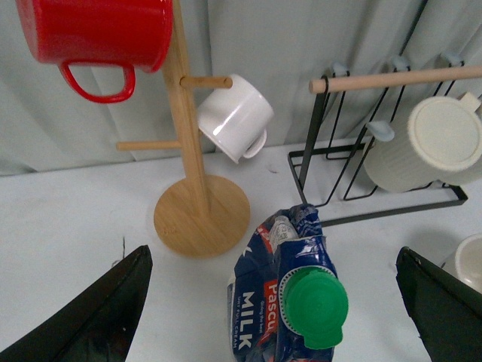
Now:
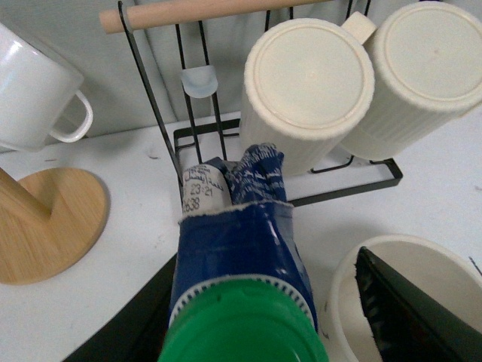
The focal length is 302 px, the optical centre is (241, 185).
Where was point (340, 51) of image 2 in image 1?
[463, 118]
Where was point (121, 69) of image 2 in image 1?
[275, 107]
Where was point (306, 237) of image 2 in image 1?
[400, 237]
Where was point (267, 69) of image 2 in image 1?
[422, 126]
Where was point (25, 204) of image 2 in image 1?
[205, 200]
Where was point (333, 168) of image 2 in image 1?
[415, 189]
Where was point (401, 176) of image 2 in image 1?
[466, 198]
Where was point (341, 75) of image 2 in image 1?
[465, 132]
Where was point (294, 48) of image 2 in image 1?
[437, 114]
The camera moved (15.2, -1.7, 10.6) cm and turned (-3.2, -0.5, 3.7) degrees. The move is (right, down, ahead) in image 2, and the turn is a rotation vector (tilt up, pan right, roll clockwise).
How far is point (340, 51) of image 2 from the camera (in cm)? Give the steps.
Match in image 1: (463, 118)
Lens distortion: small
Without the rotation = (463, 118) rotated by (3.2, 0.5, -3.7) degrees = (465, 85)
Disparity in x = 465 − 340 = 125 px
Pixels from centre = 465 − 241 = 224 px
Depth = (focal length × move right − pixels from centre × move ahead) ÷ disparity = (302 × 15.2 − 224 × 10.6) ÷ 125 = (4590.4 − 2374.4) ÷ 125 = 2216 ÷ 125 = 17.7 cm
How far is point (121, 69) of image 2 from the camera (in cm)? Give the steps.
Match in image 1: (275, 107)
Lens distortion: small
Without the rotation = (275, 107) rotated by (3.2, 0.5, -3.7) degrees = (273, 86)
Disparity in x = 273 − 121 = 152 px
Pixels from centre = 273 − 241 = 32 px
Depth = (focal length × move right − pixels from centre × move ahead) ÷ disparity = (302 × 15.2 − 32 × 10.6) ÷ 152 = (4590.4 − 339.2) ÷ 152 = 4251.2 ÷ 152 = 28.0 cm
